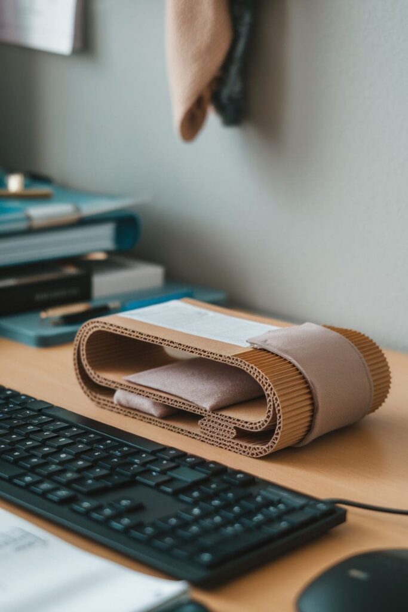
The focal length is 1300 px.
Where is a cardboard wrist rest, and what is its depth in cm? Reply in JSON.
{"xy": [272, 372], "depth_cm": 105.3}
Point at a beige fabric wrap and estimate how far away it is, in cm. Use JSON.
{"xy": [325, 373], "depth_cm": 107.9}
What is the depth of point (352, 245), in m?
1.414
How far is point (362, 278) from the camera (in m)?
1.411
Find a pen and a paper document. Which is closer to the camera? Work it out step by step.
Pen: at (84, 314), depth ≈ 141.9 cm
Paper document: at (199, 322), depth ≈ 117.8 cm
Depths: 117.8 < 141.9
Answer: paper document
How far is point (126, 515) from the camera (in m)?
0.937
